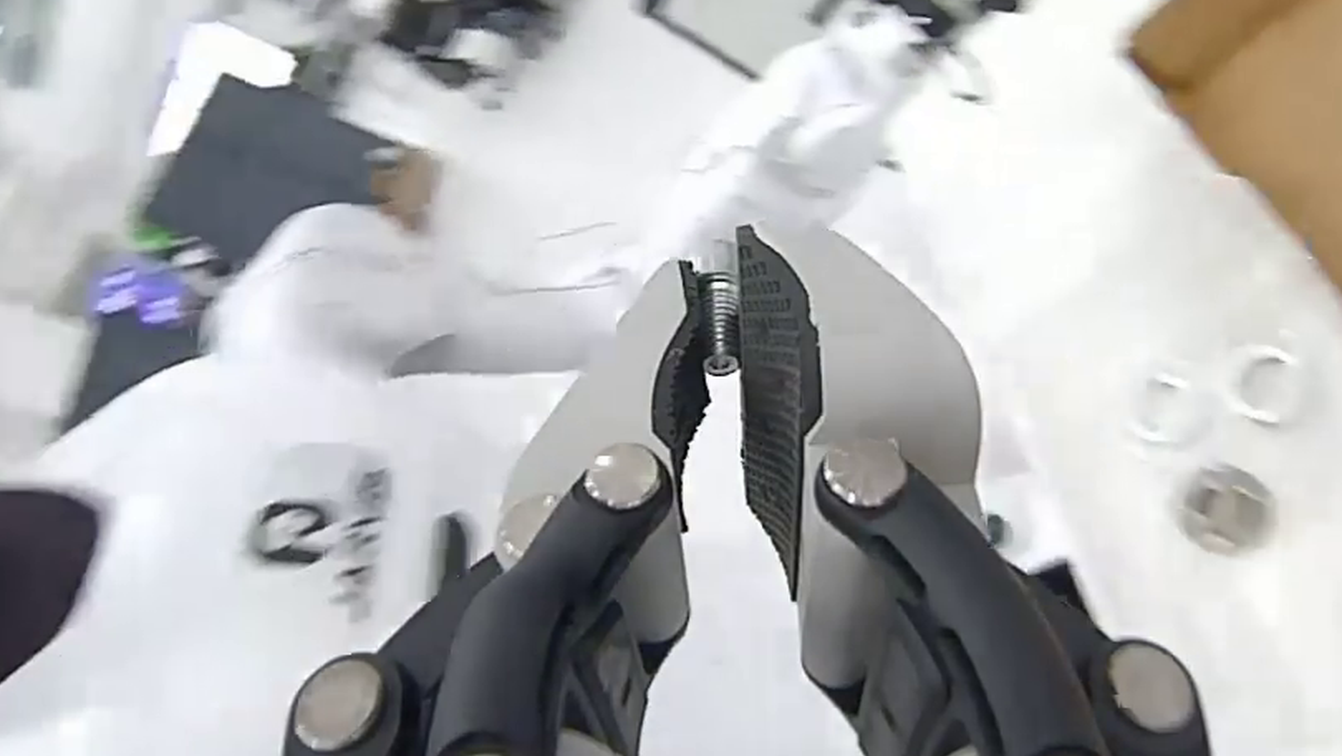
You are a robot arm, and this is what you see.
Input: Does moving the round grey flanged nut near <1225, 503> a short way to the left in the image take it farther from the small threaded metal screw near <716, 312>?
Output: No
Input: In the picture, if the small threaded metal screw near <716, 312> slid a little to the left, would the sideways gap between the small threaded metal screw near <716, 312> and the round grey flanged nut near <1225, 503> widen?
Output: Yes
